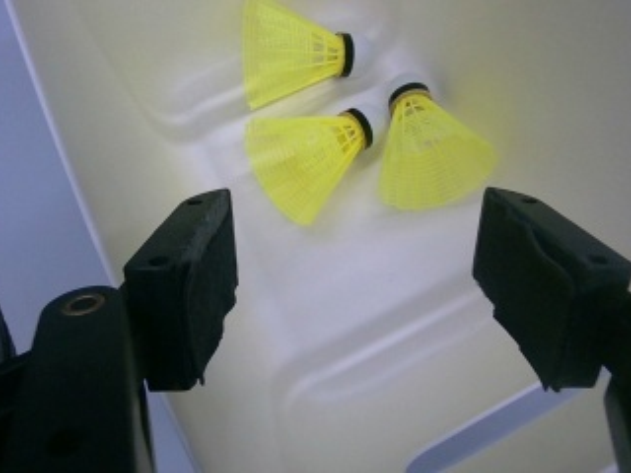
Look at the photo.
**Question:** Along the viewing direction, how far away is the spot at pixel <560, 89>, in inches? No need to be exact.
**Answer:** Approx. 7 in

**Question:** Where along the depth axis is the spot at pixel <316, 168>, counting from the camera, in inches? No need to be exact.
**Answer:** Approx. 9 in

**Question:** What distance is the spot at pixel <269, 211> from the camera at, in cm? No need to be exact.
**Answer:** Approx. 27 cm

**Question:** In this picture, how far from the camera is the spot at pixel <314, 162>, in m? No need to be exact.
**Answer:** Approx. 0.23 m

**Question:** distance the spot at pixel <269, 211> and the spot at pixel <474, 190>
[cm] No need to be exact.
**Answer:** Approx. 13 cm

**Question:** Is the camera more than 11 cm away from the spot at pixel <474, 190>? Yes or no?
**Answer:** Yes

